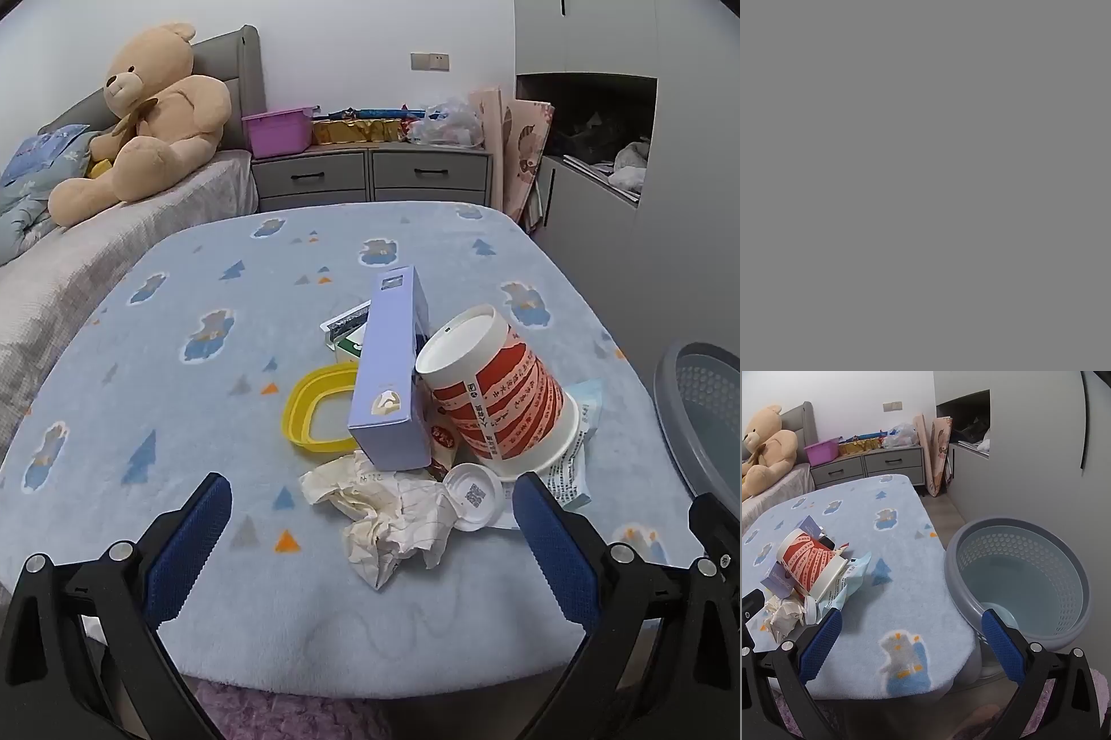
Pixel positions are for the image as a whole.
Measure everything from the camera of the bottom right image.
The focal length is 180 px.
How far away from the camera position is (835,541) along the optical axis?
0.321 m

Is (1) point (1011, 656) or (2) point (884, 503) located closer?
(1) point (1011, 656)

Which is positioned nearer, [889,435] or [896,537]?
[896,537]

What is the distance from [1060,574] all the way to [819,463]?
5.200 ft

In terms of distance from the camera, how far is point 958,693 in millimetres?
449

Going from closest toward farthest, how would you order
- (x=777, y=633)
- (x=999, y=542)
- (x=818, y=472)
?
(x=777, y=633), (x=999, y=542), (x=818, y=472)

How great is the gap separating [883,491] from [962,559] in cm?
33.6

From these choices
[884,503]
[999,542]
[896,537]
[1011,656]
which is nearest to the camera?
[1011,656]

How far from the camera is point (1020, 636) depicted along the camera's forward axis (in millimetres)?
74

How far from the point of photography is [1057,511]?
0.386 m

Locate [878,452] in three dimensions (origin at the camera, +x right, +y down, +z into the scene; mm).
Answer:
(-357, -803, 1145)

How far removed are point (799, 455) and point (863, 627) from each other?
1621 millimetres

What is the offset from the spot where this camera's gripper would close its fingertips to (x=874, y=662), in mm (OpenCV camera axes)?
(-46, 77, 32)

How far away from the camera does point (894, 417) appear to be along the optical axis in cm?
122.2

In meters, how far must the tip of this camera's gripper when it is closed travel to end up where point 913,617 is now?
0.085

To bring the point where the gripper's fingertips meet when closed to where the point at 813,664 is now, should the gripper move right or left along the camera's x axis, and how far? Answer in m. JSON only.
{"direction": "left", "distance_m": 0.045}

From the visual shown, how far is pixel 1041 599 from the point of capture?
0.330 metres

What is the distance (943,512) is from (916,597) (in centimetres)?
115.6

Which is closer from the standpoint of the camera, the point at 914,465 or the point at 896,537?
the point at 896,537

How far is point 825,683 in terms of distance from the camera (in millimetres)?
132

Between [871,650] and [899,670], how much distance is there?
0.041 metres

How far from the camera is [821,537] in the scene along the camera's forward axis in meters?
0.293

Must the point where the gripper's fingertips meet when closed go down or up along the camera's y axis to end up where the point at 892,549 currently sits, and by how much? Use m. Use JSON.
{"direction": "up", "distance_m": 0.052}

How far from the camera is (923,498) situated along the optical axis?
1.470 metres

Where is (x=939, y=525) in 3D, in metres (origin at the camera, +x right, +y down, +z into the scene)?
(0.091, -0.211, 1.194)

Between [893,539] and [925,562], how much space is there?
0.281 feet

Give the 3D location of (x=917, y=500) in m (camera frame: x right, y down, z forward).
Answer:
(-0.022, -0.143, 0.439)
